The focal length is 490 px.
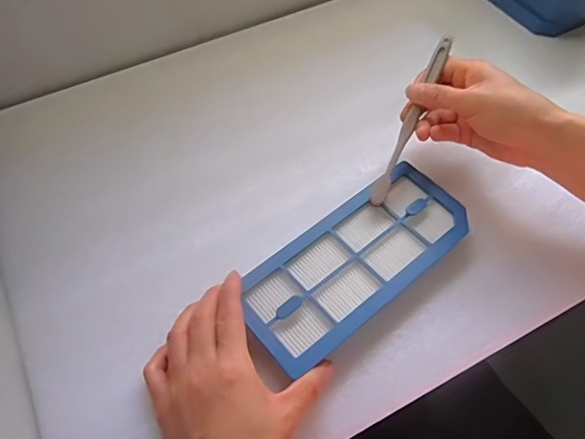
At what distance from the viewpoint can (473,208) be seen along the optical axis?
440 millimetres

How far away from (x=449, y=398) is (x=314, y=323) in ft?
1.037

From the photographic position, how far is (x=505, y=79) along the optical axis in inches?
15.86

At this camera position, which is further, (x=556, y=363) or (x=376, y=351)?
(x=556, y=363)

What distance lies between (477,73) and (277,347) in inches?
10.98

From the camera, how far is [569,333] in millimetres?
569

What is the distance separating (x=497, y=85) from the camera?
0.394 m

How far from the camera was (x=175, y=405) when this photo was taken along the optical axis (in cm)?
31.8

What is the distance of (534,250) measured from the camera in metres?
0.422

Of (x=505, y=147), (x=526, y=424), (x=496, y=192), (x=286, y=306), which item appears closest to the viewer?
(x=286, y=306)

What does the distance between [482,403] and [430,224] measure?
0.292m

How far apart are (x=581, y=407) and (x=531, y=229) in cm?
26.4

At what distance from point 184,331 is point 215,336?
2.5 centimetres

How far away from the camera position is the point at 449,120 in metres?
0.445

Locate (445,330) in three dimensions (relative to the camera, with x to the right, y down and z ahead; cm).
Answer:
(11.8, 8.6, 38.2)

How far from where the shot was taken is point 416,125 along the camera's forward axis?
433 mm

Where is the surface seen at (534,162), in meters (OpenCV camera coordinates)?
(0.195, -0.046, 0.402)

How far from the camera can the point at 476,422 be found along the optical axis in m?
0.577

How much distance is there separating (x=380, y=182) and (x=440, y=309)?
114mm

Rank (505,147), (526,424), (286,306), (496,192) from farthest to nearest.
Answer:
(526,424)
(496,192)
(505,147)
(286,306)

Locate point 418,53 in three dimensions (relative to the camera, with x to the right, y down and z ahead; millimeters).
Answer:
(149, -197, 584)

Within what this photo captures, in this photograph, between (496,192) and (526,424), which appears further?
(526,424)
